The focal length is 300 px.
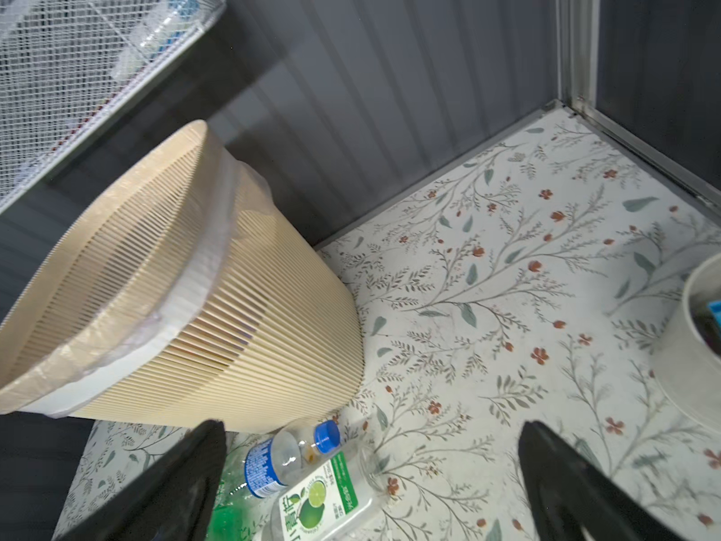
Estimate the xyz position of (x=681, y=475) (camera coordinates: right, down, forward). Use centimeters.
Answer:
(25.3, 15.0, 23.1)

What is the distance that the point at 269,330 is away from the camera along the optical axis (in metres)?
0.28

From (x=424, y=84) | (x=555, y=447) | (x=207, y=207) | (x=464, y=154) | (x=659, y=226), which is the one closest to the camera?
(x=555, y=447)

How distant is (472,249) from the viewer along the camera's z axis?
42.5cm

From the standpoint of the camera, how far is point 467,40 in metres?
0.42

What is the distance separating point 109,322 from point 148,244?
0.890ft

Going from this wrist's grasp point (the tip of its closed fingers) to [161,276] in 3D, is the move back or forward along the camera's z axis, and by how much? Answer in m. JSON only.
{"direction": "forward", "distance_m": 0.102}

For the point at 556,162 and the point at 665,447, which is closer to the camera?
the point at 665,447

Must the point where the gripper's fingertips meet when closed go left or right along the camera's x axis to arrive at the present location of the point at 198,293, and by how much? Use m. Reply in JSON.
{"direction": "left", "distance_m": 0.116}

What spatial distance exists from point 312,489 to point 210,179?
1.030ft

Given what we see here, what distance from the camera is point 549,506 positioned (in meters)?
0.08

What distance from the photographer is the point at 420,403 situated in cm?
36.3

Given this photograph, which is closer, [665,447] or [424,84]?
[665,447]

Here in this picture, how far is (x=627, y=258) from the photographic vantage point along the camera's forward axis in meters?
0.32

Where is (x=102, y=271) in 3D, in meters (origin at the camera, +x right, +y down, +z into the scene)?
(-0.312, 0.001, 0.382)

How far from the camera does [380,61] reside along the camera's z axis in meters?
0.42

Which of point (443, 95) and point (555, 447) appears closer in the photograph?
point (555, 447)

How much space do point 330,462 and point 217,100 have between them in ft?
1.51

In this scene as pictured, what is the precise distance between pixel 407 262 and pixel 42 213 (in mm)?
585

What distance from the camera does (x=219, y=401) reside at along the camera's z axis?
0.30 metres

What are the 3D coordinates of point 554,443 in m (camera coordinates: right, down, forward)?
(0.051, 0.043, 0.079)

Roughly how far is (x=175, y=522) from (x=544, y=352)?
1.126 feet

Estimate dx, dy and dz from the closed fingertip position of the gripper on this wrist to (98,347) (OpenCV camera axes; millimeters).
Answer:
(-159, -6, 94)

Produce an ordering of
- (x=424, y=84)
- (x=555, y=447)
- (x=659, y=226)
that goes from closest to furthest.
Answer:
(x=555, y=447) → (x=659, y=226) → (x=424, y=84)

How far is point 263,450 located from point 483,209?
16.68 inches

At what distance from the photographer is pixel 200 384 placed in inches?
10.37

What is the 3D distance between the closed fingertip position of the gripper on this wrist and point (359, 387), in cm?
33.4
